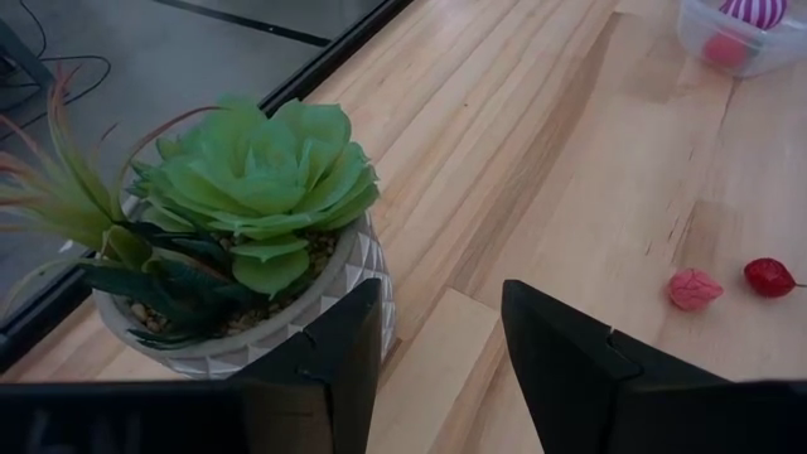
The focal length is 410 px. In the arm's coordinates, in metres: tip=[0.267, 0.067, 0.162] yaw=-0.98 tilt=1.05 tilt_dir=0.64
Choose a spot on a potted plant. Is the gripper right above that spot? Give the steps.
Potted plant: pixel (240, 247)
Going straight down, the gripper lands at: (446, 447)
Gap right in the picture ≈ -0.072 m
Gap up in the picture ≈ 0.035 m
Picture right, in the arm's axes = (cos(yaw), sin(yaw)) = (cos(-0.98), sin(-0.98)) = (0.557, -0.830)
Picture up, in the arm's axes = (-sin(yaw), cos(yaw)) = (0.830, 0.557)
Move = gap right * picture right + gap up * picture up = -0.072 * (0.557, -0.830) + 0.035 * (0.830, 0.557) = (-0.011, 0.079) m
New position = tip + move = (0.267, 0.067) + (-0.011, 0.079) = (0.256, 0.146) m
Distance to move = sqrt((-0.011)^2 + 0.079^2) = 0.080 m
Lined up (within 0.02 m)? 0.080 >= 0.02, so no
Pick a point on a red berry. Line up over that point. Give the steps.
Red berry: pixel (769, 278)
Going straight down, the gripper lands at: (446, 447)
Gap right in the picture ≈ 0.212 m
Gap up in the picture ≈ 0.089 m
Picture right, in the arm's axes = (cos(yaw), sin(yaw)) = (cos(-0.98), sin(-0.98)) = (0.557, -0.830)
Picture up, in the arm's axes = (-sin(yaw), cos(yaw)) = (0.830, 0.557)
Move = gap right * picture right + gap up * picture up = 0.212 * (0.557, -0.830) + 0.089 * (0.830, 0.557) = (0.192, -0.126) m
New position = tip + move = (0.267, 0.067) + (0.192, -0.126) = (0.459, -0.059) m
Distance to move = sqrt(0.192^2 + (-0.126)^2) = 0.230 m
Already lined up (within 0.02 m)? 0.230 >= 0.02, so no
